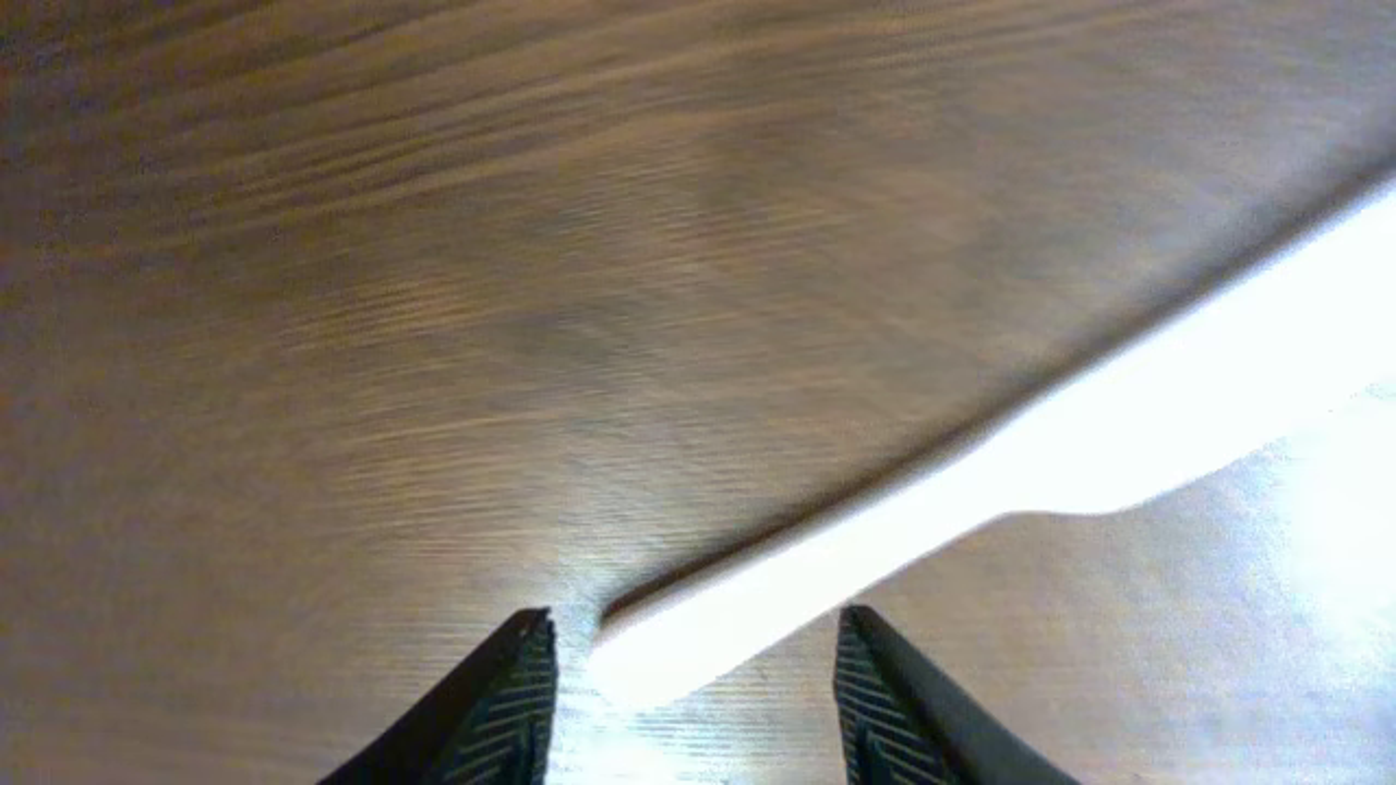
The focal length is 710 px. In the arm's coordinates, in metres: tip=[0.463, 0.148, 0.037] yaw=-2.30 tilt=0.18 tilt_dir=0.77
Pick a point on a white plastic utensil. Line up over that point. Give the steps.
White plastic utensil: pixel (1281, 341)
Going straight down, the gripper lands at: (735, 479)
Offset right in the image ≈ 0.083 m
Offset up in the image ≈ 0.034 m
Image right, in the arm's axes = (cos(yaw), sin(yaw)) = (cos(-2.30), sin(-2.30)) = (-0.666, -0.746)
Image up, in the arm's axes = (-sin(yaw), cos(yaw)) = (0.746, -0.666)
Move = offset right × image right + offset up × image up = 0.083 × (-0.666, -0.746) + 0.034 × (0.746, -0.666) = (-0.030, -0.085) m
Goal = tip + move = (0.463, 0.148) + (-0.030, -0.085) = (0.433, 0.063) m
Length of the move = √((-0.030)² + (-0.085)²) = 0.090 m
Lined up already (within 0.02 m)? 0.090 ≥ 0.02, so no
